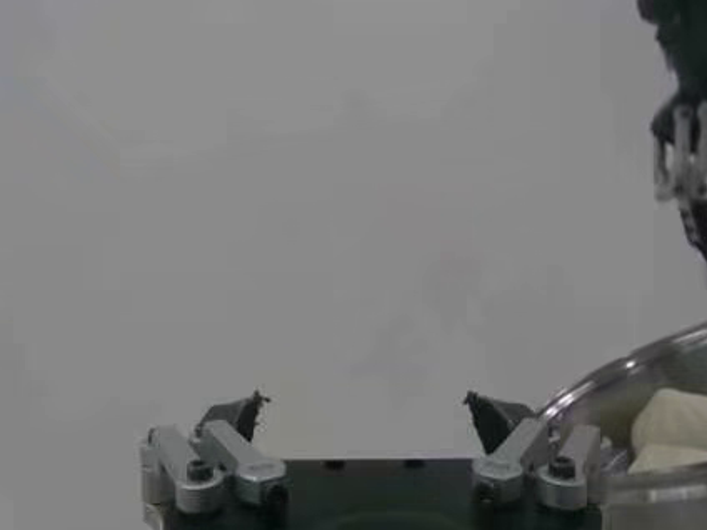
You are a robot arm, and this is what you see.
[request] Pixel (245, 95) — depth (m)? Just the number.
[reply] 0.680
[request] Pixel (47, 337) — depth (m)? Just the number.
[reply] 0.633
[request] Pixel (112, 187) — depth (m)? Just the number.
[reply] 0.655
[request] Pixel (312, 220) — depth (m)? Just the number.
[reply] 0.671
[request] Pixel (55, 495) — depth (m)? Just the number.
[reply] 0.620
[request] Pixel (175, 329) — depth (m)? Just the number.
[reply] 0.648
